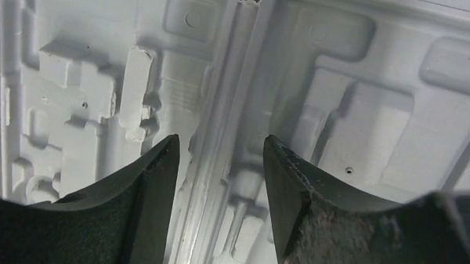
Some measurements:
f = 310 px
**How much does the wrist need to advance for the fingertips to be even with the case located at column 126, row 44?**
Estimated 47 mm.

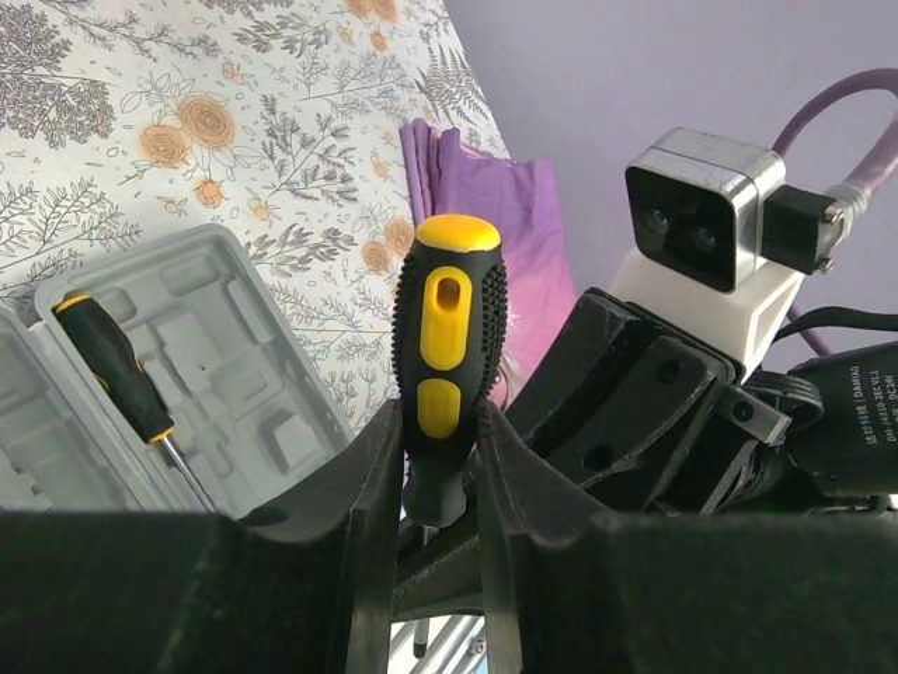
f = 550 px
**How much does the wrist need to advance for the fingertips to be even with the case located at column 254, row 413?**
Estimated 109 mm.

